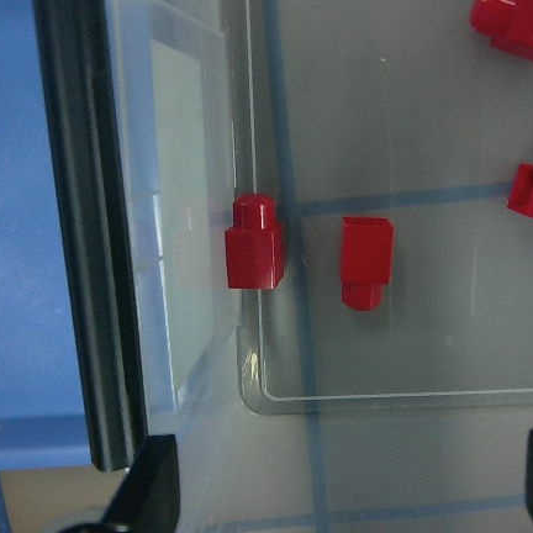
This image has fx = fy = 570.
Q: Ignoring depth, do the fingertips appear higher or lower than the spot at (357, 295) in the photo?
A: lower
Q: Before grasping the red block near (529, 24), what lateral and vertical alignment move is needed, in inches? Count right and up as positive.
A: [4.7, 6.4]
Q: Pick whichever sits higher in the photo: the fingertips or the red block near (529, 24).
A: the red block near (529, 24)
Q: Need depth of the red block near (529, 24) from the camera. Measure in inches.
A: 13.0
